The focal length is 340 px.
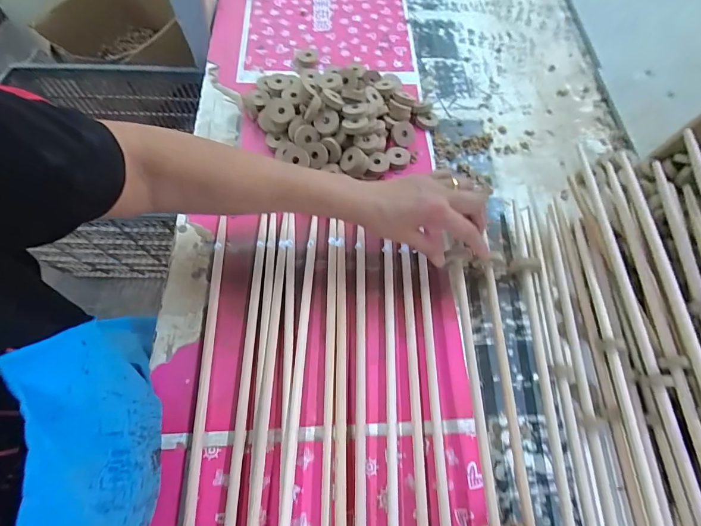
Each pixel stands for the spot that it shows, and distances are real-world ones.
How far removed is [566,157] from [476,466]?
444 mm

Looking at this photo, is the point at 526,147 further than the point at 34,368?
Yes

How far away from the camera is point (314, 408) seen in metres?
0.363

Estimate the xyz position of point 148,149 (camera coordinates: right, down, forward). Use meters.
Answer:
(-0.182, -0.103, 0.305)

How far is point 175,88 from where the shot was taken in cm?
96.4

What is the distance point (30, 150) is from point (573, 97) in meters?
0.691

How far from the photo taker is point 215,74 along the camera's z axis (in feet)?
1.805

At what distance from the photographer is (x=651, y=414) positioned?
343 mm

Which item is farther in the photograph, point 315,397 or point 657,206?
point 657,206

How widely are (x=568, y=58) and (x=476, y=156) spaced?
28.9 cm

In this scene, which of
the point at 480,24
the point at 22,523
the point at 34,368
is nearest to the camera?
the point at 22,523

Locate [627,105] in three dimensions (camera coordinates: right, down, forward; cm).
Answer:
(44.8, -25.5, 54.7)

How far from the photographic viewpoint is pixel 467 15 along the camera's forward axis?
0.635 metres

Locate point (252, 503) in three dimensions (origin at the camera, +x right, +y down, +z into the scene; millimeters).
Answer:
(-94, 229, 323)

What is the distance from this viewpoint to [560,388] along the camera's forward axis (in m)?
0.365

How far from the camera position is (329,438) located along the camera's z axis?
0.348 meters

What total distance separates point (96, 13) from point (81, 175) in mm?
1737

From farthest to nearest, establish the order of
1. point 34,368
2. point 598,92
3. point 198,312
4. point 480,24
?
1. point 480,24
2. point 598,92
3. point 198,312
4. point 34,368

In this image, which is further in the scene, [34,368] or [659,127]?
[659,127]

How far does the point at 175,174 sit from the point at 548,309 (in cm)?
44.1

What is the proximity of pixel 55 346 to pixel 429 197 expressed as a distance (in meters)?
0.319

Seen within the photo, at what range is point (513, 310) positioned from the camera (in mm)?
414

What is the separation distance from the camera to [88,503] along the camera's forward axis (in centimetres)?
18.6
